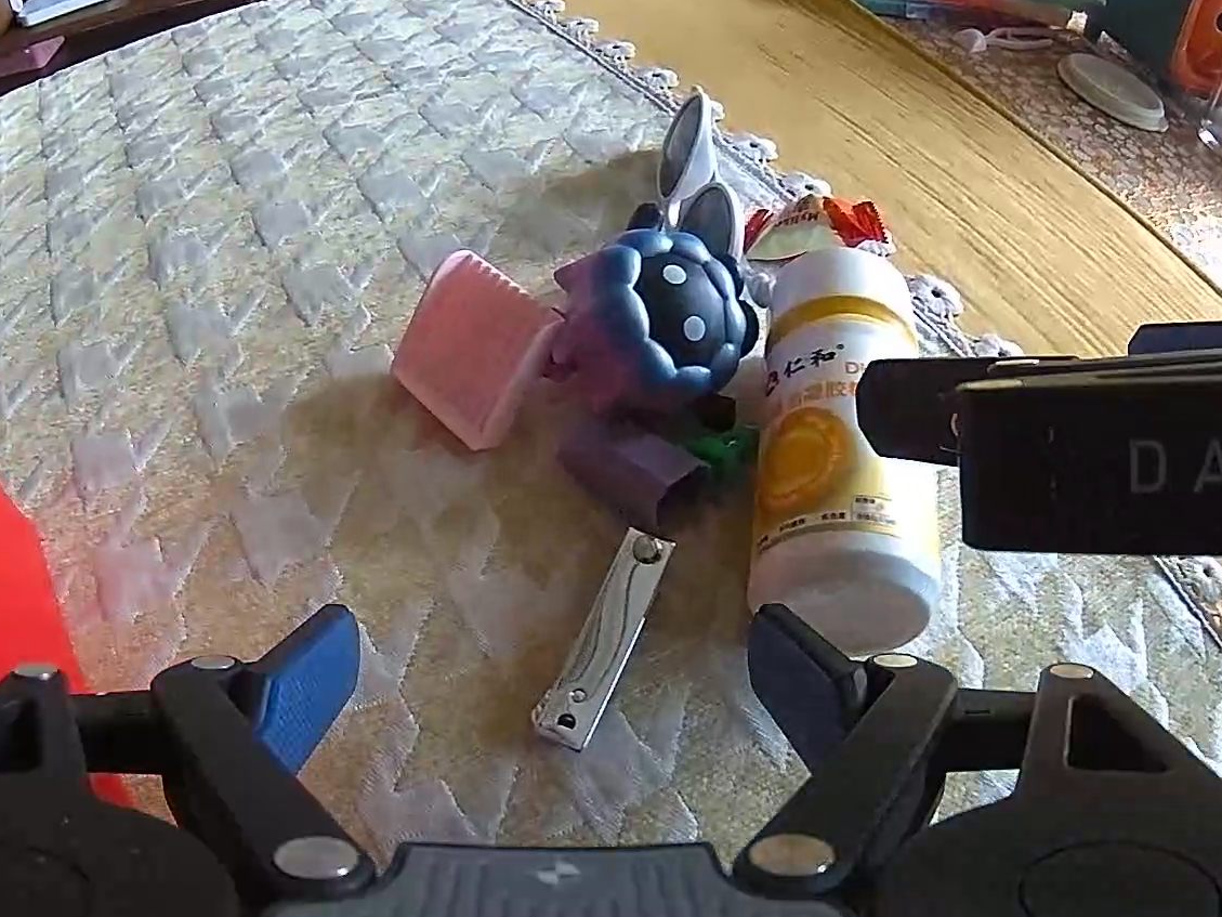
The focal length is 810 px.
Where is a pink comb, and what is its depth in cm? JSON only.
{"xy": [473, 365], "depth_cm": 21.6}
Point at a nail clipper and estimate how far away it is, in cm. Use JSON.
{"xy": [603, 641], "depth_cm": 18.2}
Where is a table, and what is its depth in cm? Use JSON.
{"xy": [240, 159], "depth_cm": 31.7}
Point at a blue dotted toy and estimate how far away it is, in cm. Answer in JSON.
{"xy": [679, 322], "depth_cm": 20.0}
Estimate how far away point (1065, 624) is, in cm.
18.9
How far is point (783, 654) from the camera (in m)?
0.120
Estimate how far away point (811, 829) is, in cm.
6.1
